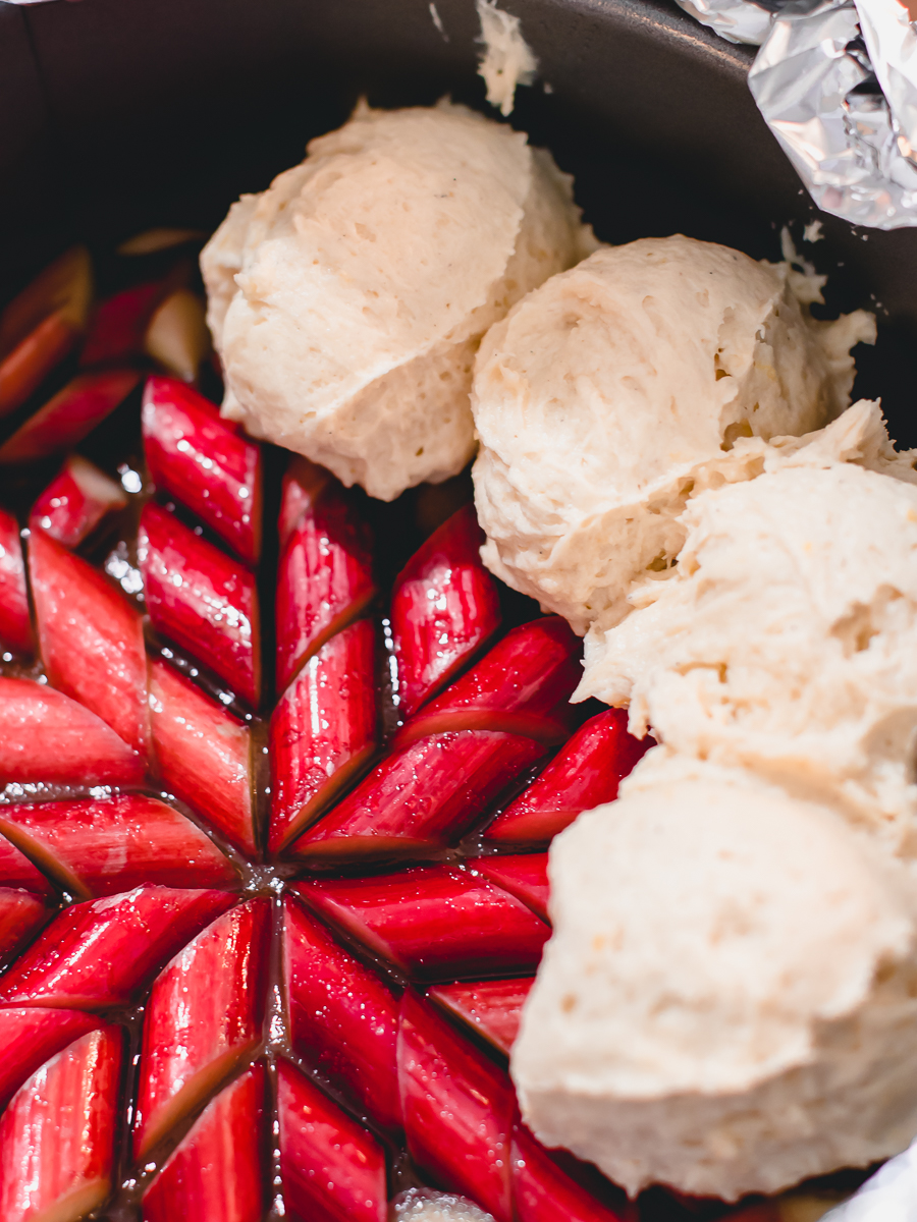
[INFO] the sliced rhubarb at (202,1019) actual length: 1.5 inches
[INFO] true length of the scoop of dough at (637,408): 2.4 inches
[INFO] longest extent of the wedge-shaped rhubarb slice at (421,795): 1.5 inches
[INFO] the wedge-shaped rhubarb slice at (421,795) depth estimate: 8.4 inches
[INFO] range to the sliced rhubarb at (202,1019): 8.0 inches
